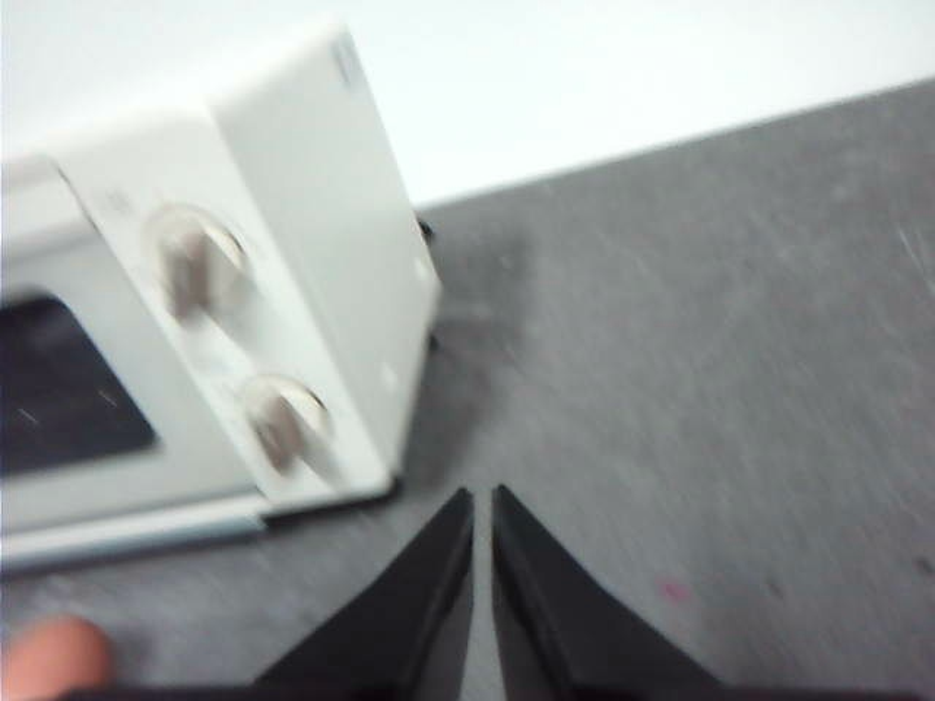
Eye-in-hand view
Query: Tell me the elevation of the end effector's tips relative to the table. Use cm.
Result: 13.7cm
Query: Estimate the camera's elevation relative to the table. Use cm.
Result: 22.3cm
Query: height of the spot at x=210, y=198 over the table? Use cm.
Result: 17.4cm
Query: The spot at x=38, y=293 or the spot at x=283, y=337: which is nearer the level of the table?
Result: the spot at x=283, y=337
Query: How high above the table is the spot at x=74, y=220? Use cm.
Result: 17.9cm
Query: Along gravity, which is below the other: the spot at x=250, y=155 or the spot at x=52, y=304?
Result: the spot at x=52, y=304
